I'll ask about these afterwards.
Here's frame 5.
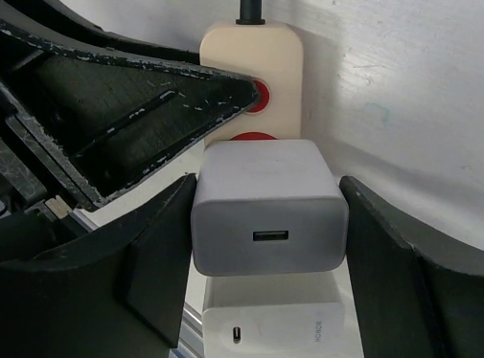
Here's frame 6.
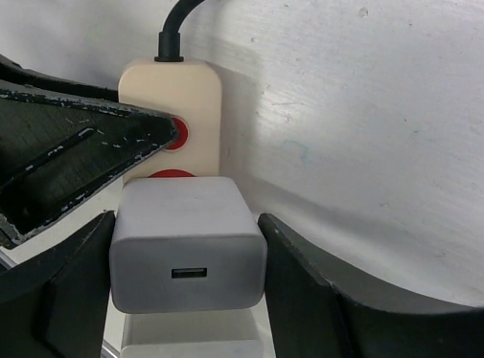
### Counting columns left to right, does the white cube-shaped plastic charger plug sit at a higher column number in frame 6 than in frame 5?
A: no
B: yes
A

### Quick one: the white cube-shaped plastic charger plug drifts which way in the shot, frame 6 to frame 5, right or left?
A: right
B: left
A

